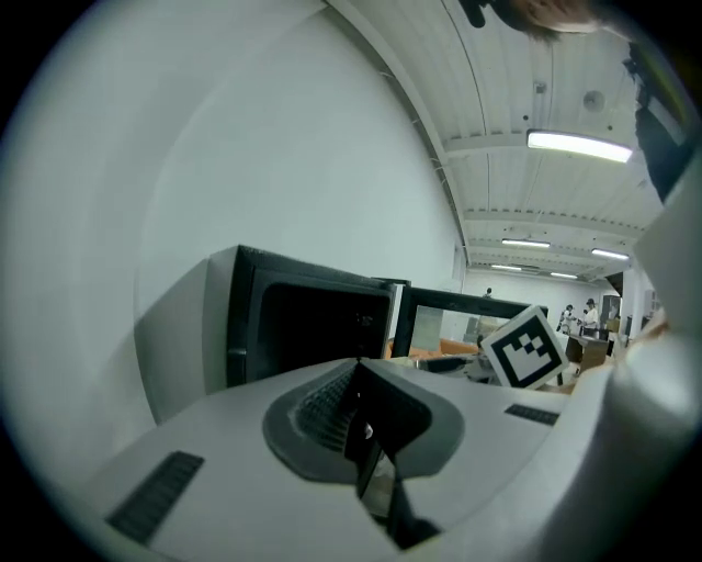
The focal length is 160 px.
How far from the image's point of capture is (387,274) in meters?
1.129

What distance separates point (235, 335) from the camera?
5.77 inches

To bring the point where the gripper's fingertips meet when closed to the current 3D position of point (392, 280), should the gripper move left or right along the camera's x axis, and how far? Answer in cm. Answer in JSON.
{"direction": "right", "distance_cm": 8.6}

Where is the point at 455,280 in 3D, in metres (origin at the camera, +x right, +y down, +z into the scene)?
(1.518, 0.039, 2.274)

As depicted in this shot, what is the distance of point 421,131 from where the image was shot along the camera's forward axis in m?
1.405

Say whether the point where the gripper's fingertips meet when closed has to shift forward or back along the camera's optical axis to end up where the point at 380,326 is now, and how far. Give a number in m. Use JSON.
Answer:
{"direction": "forward", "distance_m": 0.308}

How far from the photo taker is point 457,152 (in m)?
1.467

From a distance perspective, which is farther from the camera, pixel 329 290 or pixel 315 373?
pixel 329 290

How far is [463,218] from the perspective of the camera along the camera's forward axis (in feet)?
9.761

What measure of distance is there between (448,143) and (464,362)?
2391mm

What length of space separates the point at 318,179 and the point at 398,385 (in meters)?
0.718

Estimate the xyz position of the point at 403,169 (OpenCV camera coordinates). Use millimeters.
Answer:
(383, -863, 1156)

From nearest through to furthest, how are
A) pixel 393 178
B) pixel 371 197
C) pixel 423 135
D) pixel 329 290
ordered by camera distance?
pixel 329 290
pixel 371 197
pixel 393 178
pixel 423 135

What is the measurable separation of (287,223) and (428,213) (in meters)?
1.663

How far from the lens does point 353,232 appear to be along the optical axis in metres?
0.809

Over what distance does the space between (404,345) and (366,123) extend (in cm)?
115.2

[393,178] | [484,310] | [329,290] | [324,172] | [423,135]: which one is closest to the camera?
[329,290]

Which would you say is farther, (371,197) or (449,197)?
(449,197)

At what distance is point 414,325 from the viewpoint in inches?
15.63

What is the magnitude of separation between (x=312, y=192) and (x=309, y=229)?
0.149 metres

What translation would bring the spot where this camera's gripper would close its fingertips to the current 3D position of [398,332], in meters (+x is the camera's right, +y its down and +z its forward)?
(0.100, 0.080, 0.280)

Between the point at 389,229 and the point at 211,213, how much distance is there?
3.210ft

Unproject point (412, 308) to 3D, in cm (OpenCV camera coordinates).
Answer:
(14.3, 7.7, 39.3)

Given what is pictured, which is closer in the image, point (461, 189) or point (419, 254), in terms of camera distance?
point (419, 254)

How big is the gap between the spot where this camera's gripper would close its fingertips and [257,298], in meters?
0.131

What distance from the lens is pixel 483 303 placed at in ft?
1.068

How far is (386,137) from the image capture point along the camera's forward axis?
944 mm
